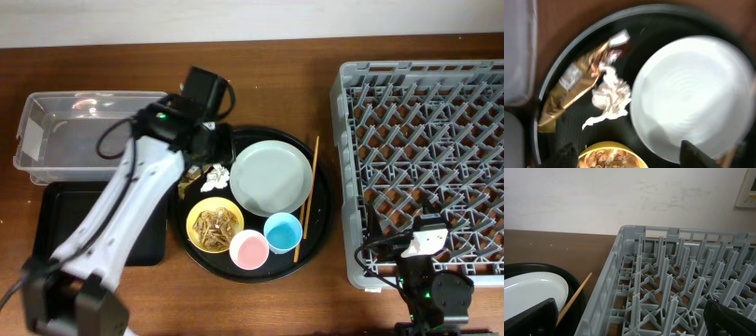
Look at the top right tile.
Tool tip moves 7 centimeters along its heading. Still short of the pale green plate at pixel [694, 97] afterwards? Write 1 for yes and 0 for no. 1
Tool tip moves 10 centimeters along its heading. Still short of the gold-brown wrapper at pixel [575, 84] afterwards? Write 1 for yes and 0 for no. 1
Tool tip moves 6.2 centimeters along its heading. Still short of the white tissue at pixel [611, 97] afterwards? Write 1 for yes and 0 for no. 1
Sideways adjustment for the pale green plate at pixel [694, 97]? The left/right displacement of the pale green plate at pixel [694, 97] relative to the tool tip is 9.9 centimeters right.
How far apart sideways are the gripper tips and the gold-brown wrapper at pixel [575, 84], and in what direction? The side offset from the fingertips to the gold-brown wrapper at pixel [575, 84] works out to 7.0 centimeters left.
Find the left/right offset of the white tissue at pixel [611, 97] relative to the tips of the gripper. The side-to-side move that centers the gripper on the white tissue at pixel [611, 97] is 2.3 centimeters left.
